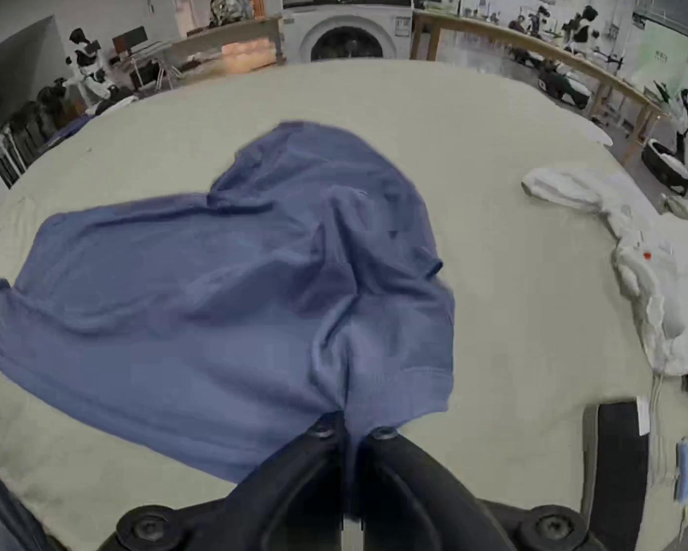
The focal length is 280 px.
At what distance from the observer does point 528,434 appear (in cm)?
14.9

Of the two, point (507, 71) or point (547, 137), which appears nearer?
point (547, 137)

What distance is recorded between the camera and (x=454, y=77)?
61.4cm

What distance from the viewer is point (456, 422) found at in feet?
0.528

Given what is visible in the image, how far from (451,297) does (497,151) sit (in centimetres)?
29.0

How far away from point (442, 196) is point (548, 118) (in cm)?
52.7

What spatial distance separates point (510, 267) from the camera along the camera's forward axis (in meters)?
0.233

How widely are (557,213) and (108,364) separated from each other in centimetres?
48.6

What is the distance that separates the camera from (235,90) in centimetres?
58.8

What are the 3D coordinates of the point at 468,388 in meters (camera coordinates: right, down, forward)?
(0.088, 0.079, 0.174)

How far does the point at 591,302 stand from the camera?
20.5cm

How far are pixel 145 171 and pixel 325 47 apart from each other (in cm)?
118.4

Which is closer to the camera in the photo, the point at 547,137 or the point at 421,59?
the point at 547,137

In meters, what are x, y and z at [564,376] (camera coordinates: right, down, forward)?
(0.179, 0.079, 0.169)

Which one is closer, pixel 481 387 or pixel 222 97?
pixel 481 387

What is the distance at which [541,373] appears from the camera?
0.173 metres

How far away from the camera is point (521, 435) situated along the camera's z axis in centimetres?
14.9

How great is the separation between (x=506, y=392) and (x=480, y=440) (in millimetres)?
41

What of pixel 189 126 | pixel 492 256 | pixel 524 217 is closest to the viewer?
pixel 492 256

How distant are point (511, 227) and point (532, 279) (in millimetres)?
67

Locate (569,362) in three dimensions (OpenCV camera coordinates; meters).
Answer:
(0.188, 0.069, 0.175)

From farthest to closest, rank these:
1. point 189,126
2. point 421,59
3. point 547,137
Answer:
point 421,59 → point 189,126 → point 547,137

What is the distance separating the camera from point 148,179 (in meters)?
0.358
